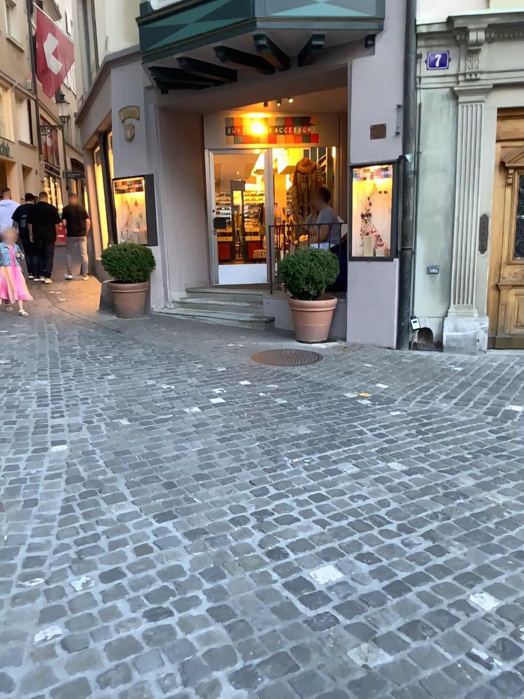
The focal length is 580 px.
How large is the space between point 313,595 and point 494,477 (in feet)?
4.88

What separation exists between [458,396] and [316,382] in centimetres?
115

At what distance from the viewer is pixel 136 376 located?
4.97m

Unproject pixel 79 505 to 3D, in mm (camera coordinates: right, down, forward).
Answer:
(-857, 770, 2740)

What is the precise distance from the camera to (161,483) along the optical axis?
2980mm

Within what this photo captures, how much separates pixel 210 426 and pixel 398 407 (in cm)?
145

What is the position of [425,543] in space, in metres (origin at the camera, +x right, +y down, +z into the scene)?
(0.69, 0.84, 2.42)

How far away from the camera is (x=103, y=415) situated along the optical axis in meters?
4.02

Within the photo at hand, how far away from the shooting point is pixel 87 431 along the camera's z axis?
371 centimetres

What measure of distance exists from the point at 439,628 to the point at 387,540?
0.56 metres

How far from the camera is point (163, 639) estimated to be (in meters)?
1.83

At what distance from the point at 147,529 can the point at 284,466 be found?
94 cm

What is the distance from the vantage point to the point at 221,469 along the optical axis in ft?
10.4

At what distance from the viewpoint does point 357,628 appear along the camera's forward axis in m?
1.89

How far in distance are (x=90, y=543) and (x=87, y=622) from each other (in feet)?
1.68

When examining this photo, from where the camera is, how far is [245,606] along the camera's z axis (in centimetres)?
199

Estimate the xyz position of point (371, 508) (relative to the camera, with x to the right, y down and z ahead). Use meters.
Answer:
(0.52, 0.78, 2.73)

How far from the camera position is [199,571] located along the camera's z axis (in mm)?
2207
